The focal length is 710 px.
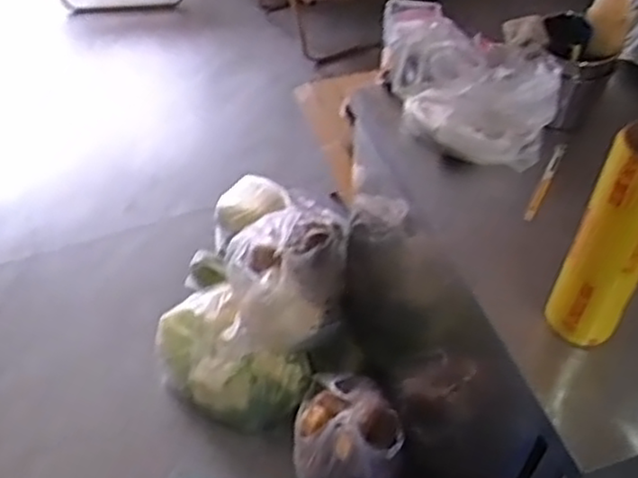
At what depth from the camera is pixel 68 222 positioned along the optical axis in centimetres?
215.1

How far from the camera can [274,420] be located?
1692 mm

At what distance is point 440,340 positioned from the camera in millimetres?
1502

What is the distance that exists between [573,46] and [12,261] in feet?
5.30

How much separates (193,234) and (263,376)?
23.50 inches

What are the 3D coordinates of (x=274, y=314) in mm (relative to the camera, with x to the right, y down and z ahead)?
(-101, 175, 1650)

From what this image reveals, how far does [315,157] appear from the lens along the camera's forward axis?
2.23 metres

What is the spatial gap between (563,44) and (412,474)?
2.978ft

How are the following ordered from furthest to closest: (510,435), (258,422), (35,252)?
(35,252), (258,422), (510,435)

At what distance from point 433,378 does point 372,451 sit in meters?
0.20

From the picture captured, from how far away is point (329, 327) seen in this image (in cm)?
173.2

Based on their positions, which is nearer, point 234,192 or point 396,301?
point 396,301

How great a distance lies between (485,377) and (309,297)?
1.474 ft

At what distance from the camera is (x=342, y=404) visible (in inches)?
59.63

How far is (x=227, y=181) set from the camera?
226.2 cm

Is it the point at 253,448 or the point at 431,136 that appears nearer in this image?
the point at 431,136

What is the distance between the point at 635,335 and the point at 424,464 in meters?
0.69

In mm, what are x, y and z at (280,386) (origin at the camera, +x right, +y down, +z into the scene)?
(-91, 348, 1680)

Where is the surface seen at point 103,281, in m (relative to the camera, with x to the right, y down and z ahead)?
(-0.611, 0.122, 2.057)

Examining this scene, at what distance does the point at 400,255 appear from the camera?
5.535 feet

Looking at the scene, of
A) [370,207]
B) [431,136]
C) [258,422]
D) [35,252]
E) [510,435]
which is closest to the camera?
[431,136]

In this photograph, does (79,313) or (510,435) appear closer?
(510,435)

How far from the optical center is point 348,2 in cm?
277.0
